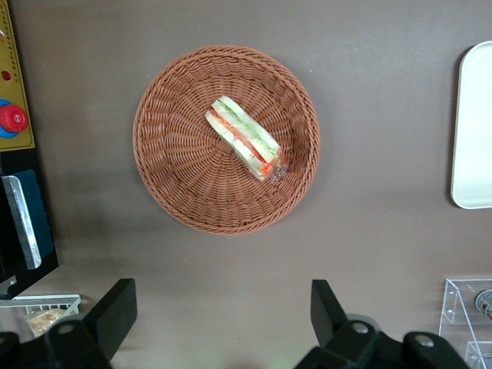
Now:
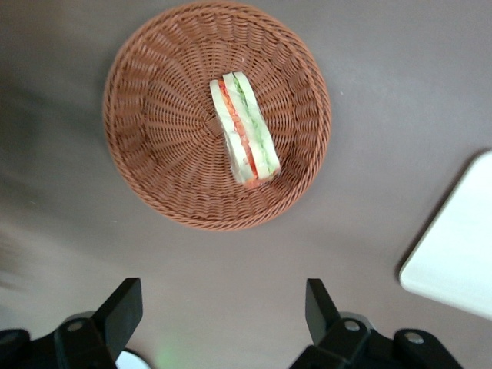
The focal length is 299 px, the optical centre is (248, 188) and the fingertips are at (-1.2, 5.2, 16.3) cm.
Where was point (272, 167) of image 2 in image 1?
[274, 150]
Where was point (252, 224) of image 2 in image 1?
[289, 208]
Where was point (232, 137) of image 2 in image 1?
[235, 144]
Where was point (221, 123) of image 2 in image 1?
[225, 139]
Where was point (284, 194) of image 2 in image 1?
[302, 172]
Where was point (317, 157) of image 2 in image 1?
[312, 129]
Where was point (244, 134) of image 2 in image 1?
[243, 137]
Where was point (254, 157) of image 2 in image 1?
[257, 149]
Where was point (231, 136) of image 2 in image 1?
[234, 143]
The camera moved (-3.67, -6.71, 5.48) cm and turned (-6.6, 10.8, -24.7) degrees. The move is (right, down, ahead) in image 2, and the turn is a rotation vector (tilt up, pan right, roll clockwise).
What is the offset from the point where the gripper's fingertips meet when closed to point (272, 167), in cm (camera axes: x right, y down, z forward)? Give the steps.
Same point in image 1: (274, 150)
Lens distortion: small
With the camera's turn undone = (274, 150) rotated by (6.6, -10.8, 24.7) degrees = (240, 118)
Disparity in y = 118 − 167 = -49 px
Pixels from centre = 118 − 188 = -70 px
Depth = (focal length × move down − pixels from centre × move ahead) / disparity = (299 × (-6.71) − (-70) × 5.48) / (-49) = (-2006.29 − (-383.6)) / (-49) = -1622.69 / (-49) = 33.1 cm
Right of the camera = (x − centre x) × depth / focal length = (272 − 248) × 33.1 / 299 = 2.7 cm
Down from the camera = (y − centre y) × depth / focal length = (167 − 188) × 33.1 / 299 = -2.3 cm
Offset = (right, down, depth) − fingertips = (2.7, -2.3, 33.1) − (-1.2, 5.2, 16.3) = (3.9, -7.5, 16.8) cm
Would closing now pinch that exact spot? no
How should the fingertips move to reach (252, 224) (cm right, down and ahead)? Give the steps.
Same point in image 1: (289, 208)
Lens distortion: small
With the camera's turn undone = (289, 208) rotated by (6.6, -10.8, 24.7) degrees = (229, 178)
Disparity in y = 178 − 224 = -46 px
Pixels from centre = 178 − 188 = -10 px
Depth = (focal length × move down − pixels from centre × move ahead) / disparity = (299 × (-6.71) − (-10) × 5.48) / (-46) = (-2006.29 − (-54.8)) / (-46) = -1951.49 / (-46) = 42.4 cm
Right of the camera = (x − centre x) × depth / focal length = (252 − 248) × 42.4 / 299 = 0.6 cm
Down from the camera = (y − centre y) × depth / focal length = (224 − 188) × 42.4 / 299 = 5.1 cm
Offset = (right, down, depth) − fingertips = (0.6, 5.1, 42.4) − (-1.2, 5.2, 16.3) = (1.8, -0.1, 26.1) cm
Would closing now pinch that exact spot? no
